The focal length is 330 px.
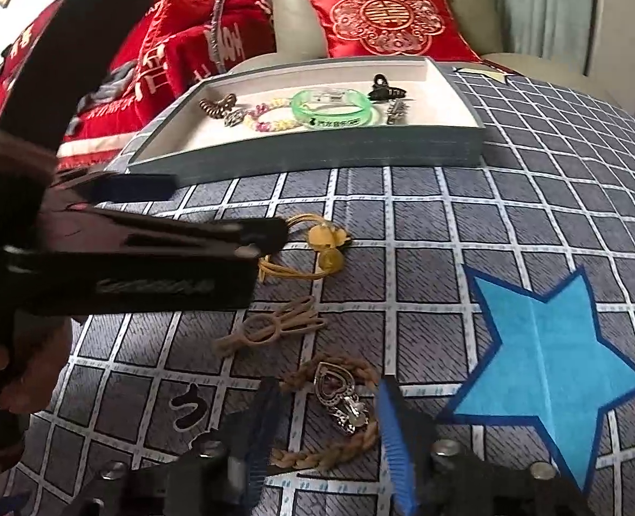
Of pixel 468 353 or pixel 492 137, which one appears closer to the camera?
pixel 468 353

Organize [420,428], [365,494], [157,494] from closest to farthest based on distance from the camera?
[157,494] < [420,428] < [365,494]

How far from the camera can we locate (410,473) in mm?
63

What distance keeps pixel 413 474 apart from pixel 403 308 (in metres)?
0.10

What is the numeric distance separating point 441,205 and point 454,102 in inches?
5.54

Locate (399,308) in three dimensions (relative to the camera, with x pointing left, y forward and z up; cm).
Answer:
(-4.1, 16.0, -2.5)

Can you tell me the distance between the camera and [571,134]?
0.27 m

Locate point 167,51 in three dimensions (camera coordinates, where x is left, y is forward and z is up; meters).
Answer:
(0.408, 0.720, 0.583)

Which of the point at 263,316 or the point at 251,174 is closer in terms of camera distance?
the point at 263,316

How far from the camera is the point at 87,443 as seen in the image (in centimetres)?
12.9

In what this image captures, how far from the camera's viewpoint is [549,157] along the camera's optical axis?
0.24 metres

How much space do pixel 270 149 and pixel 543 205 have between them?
204 millimetres

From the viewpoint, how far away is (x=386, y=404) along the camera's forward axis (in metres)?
0.10

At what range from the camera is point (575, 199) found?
203mm

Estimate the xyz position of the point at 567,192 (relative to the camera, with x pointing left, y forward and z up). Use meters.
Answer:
(-0.198, 0.208, 0.060)

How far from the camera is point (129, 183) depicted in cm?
17.6

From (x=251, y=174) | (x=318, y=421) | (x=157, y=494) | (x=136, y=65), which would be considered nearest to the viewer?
(x=157, y=494)

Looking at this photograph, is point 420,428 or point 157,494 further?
point 420,428

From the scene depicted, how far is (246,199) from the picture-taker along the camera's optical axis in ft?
0.78

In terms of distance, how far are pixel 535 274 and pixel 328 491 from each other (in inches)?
6.23

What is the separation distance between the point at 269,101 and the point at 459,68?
29.9 centimetres

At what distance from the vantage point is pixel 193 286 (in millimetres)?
95

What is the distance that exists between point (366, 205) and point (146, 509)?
19.9 cm
